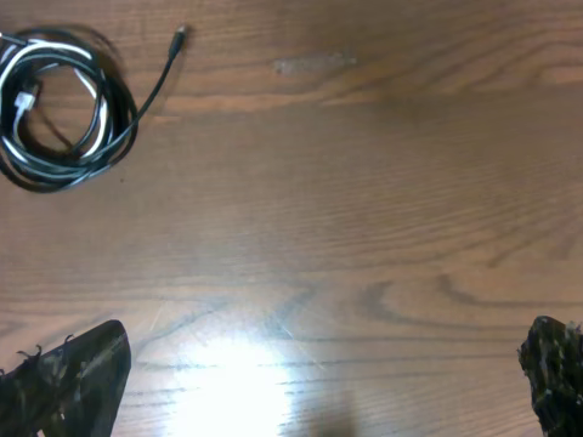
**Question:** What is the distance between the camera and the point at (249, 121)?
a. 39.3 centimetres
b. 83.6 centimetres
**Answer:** a

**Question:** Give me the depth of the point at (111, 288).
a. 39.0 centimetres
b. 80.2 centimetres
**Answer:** a

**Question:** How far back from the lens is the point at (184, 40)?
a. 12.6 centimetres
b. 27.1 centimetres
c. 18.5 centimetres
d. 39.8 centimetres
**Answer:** d

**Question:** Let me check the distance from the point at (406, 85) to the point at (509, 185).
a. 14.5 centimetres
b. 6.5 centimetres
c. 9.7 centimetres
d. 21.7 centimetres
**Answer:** a

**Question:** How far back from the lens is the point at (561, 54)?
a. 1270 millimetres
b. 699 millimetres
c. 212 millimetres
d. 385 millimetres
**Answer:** d

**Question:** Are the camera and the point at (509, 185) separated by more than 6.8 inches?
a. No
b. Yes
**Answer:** b

